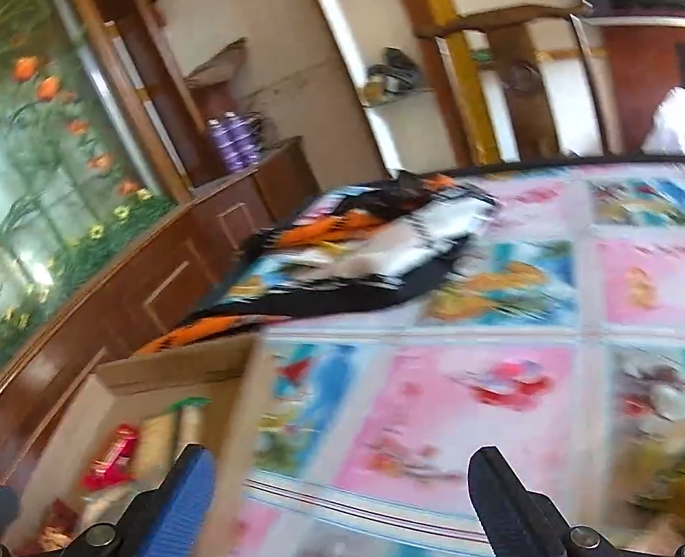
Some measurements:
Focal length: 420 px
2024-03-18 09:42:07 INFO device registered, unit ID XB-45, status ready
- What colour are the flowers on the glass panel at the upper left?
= Mostly orange, with some yellow
- If I'm looking through this camera, how far away is the spot at pixel (136,215)? (Unit: centimetres)
= 122.5
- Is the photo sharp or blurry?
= The photo is blurry, as if the camera was moving.
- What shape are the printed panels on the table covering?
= The printed panels are rectangular.
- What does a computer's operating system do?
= It manages the computer's hardware and lets other programs run on it.
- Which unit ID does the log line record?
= The log line records the unit ID XB-45.
